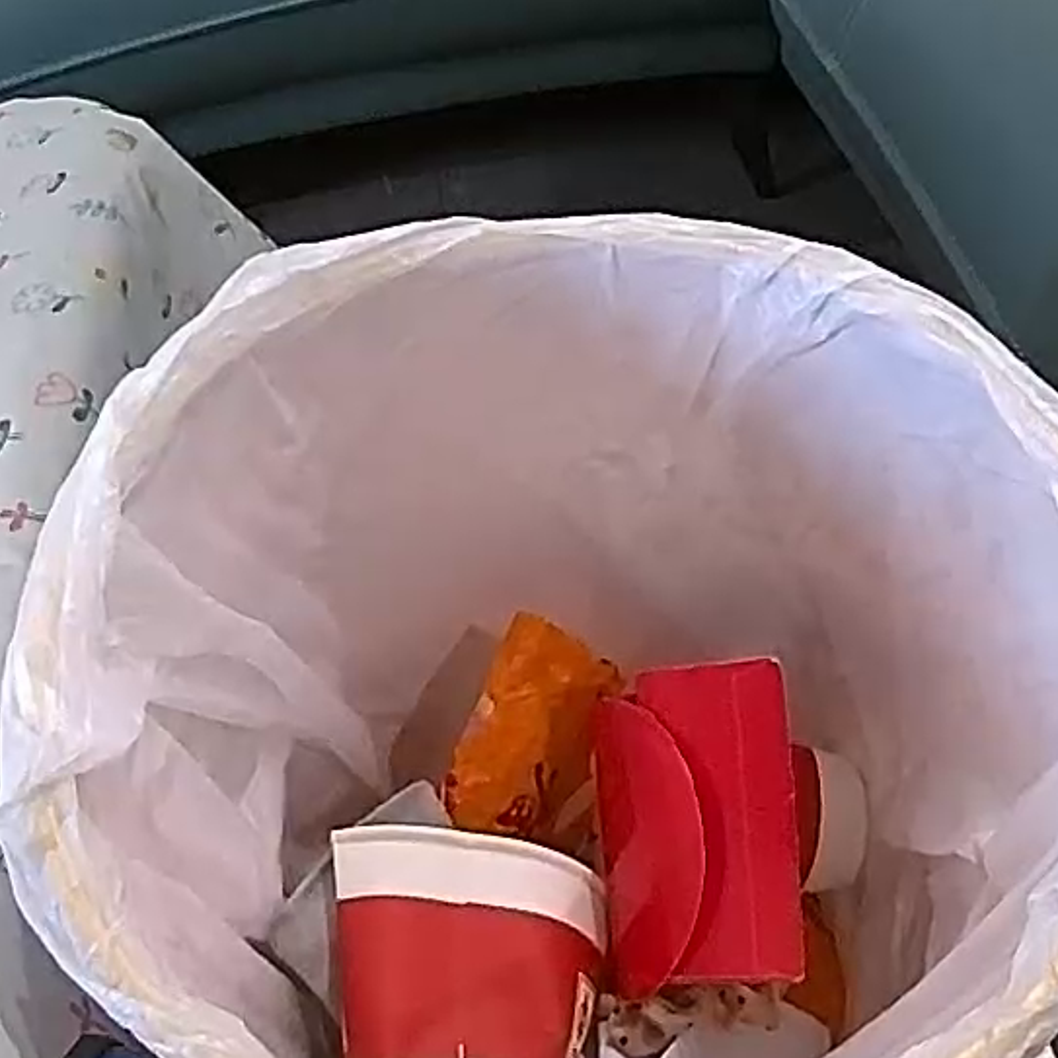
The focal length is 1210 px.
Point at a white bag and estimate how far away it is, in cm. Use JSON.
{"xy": [665, 435], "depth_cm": 35.7}
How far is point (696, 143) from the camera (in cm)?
112.3
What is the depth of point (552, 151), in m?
1.121
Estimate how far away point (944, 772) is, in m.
0.349
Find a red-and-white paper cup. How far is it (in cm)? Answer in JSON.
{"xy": [470, 945], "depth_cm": 33.1}
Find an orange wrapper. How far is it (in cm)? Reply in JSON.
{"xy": [525, 760], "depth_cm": 38.4}
